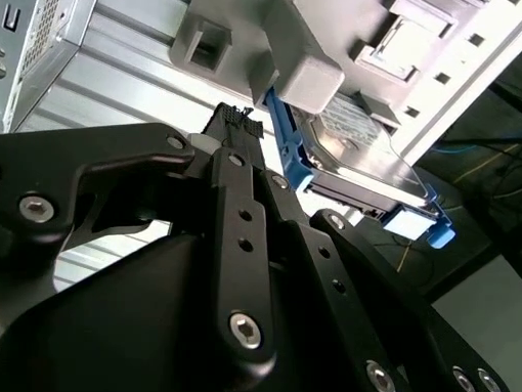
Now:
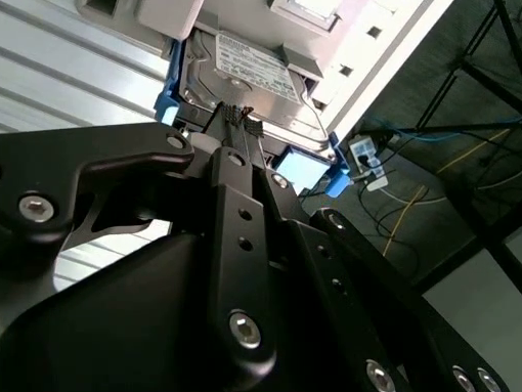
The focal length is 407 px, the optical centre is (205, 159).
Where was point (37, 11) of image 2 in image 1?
[131, 60]
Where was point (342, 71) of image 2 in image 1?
[408, 112]
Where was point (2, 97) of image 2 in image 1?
hidden
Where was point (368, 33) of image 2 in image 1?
[437, 78]
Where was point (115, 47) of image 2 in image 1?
[200, 92]
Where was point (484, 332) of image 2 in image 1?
[500, 338]
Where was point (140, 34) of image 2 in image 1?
[227, 81]
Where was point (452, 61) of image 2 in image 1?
hidden
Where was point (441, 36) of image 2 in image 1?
hidden
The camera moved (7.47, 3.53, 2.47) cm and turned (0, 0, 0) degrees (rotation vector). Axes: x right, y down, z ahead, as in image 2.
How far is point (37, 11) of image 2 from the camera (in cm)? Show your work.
Same point in image 1: (131, 60)
Lens distortion: small
Without the rotation = (131, 60) rotated by (0, 0, 0) degrees = (131, 60)
Parallax in x = 131 - 37 = 94 px
Pixels from centre = 131 - 205 = -74 px
Depth = (focal length * move right - pixels from centre * move ahead) / parallax = (407 * 7.47 - (-74) * 2.47) / 94 = (3040.29 - (-182.78)) / 94 = 3223.07 / 94 = 34.3 cm
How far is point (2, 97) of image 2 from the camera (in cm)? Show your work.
Same point in image 1: hidden, so can't triangulate
Depth ≈ 38.0 cm
